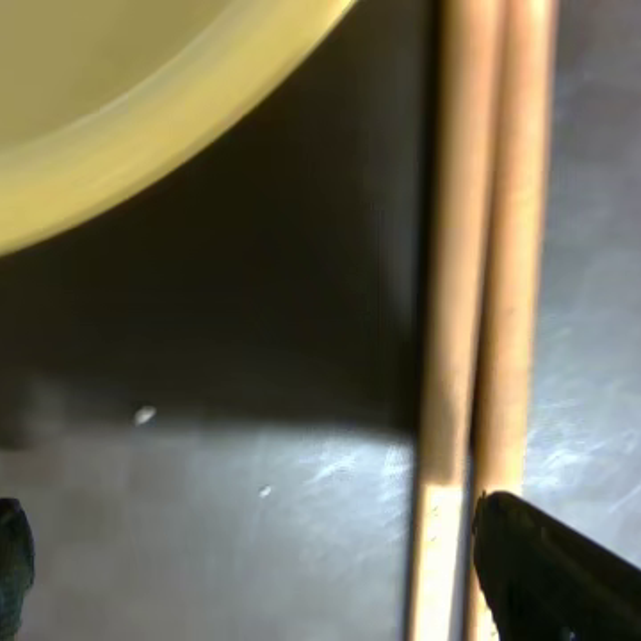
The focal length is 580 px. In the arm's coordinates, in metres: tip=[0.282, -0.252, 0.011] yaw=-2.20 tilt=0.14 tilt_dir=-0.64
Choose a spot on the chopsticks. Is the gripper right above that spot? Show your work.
Chopsticks: at (483, 267)
Going straight down, the gripper lands at: (241, 465)
Error right in the image: about 0.041 m
Error up in the image: about 0.039 m
Image right, in the arm's axes = (cos(yaw), sin(yaw)) = (cos(-2.20), sin(-2.20)) = (-0.589, -0.808)
Image up, in the arm's axes = (-sin(yaw), cos(yaw)) = (0.808, -0.589)
Move = error right * image right + error up * image up = 0.041 * (-0.589, -0.808) + 0.039 * (0.808, -0.589) = (0.007, -0.056) m
Goal = tip + move = (0.282, -0.252) + (0.007, -0.056) = (0.289, -0.308) m
Length of the move = sqrt(0.007^2 + (-0.056)^2) = 0.056 m
Lined up (within 0.02 m)? 0.056 >= 0.02, so no
